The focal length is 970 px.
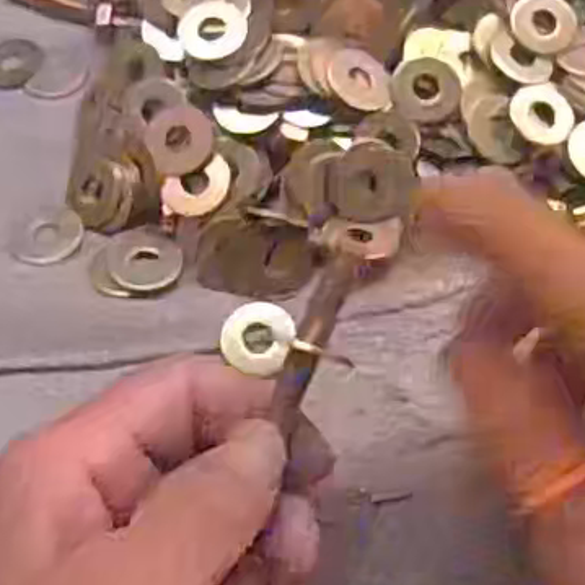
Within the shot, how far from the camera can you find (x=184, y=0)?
11.59 inches

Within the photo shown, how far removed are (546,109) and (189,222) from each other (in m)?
0.11

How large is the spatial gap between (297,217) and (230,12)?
6.6cm

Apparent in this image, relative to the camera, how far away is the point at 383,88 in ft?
0.95

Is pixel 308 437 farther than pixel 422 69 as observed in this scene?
No

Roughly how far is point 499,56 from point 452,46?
0.59 inches

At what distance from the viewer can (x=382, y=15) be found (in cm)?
29.2

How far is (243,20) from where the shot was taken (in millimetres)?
290

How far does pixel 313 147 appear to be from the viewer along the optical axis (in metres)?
0.29

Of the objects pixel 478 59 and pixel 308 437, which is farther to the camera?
pixel 478 59

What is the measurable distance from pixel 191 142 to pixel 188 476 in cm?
11.3

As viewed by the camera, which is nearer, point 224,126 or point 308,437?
point 308,437

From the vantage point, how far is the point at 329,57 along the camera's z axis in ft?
0.94

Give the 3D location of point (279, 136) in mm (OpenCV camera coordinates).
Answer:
(-4, -47, 288)

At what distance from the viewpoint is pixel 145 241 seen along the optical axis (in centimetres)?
29.1

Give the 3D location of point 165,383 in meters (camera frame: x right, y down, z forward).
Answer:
(-0.028, 0.020, 0.219)

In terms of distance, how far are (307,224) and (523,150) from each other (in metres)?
0.07

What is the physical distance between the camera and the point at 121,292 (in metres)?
0.28

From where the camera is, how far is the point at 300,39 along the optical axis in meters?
0.29

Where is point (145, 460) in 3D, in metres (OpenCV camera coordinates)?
(-0.030, 0.035, 0.211)

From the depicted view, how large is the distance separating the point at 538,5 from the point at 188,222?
0.13m
